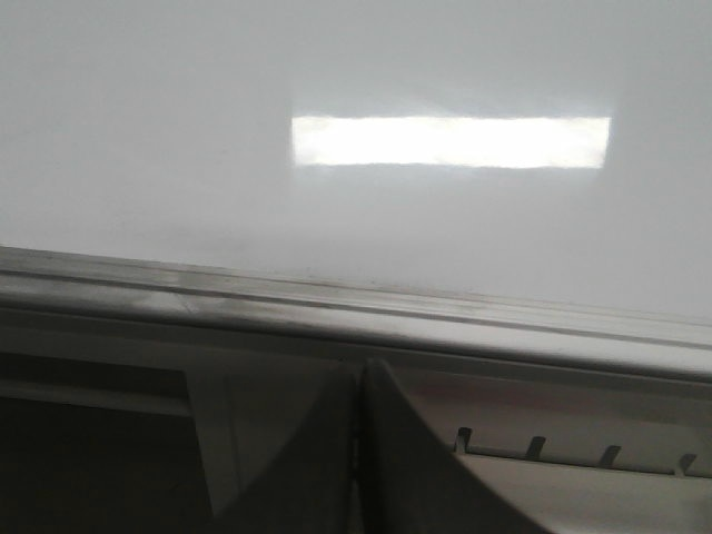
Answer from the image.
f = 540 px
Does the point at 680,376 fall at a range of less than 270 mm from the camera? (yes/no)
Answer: Yes
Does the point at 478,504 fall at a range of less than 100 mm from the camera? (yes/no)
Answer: Yes
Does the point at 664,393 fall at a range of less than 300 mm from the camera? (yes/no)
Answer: Yes
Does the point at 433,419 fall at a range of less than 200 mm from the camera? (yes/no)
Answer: No
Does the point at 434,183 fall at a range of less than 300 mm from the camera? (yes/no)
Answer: Yes
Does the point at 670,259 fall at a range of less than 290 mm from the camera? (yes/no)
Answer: Yes
